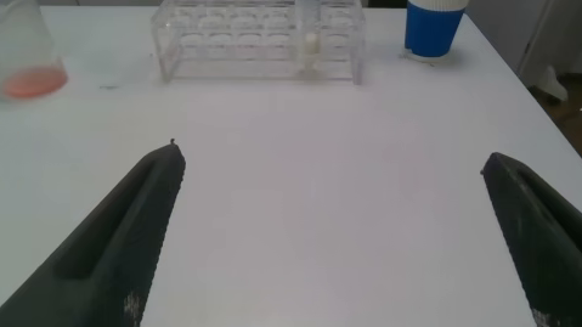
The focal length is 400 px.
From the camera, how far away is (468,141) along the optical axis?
38.9 centimetres

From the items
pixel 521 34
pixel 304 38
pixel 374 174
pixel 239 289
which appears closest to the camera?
pixel 239 289

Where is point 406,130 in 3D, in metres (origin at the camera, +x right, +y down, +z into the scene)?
(0.119, -0.034, 0.404)

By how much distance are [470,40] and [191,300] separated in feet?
1.68

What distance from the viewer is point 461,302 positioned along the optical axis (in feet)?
0.85

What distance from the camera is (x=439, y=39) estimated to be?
19.39 inches

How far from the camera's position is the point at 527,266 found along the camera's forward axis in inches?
3.74

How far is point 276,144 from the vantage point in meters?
0.39

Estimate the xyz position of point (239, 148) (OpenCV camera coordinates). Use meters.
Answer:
(-0.049, -0.014, 0.385)

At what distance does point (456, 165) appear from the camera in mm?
362

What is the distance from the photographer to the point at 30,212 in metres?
0.33

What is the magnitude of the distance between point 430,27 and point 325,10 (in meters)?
0.13

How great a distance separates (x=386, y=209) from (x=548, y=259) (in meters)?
0.24

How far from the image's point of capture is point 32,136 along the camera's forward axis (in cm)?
40.5

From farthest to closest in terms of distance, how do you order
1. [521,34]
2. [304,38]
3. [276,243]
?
[521,34] > [304,38] > [276,243]

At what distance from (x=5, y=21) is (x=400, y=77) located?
0.43 metres

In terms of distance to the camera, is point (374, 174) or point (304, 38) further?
point (304, 38)

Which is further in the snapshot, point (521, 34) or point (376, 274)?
point (521, 34)

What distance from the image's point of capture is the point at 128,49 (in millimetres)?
549

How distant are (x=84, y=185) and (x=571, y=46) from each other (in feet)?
6.52

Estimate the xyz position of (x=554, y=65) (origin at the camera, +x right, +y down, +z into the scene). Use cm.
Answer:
(114.1, -42.6, 168.0)

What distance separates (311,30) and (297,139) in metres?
0.14

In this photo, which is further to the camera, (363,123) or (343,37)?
(343,37)
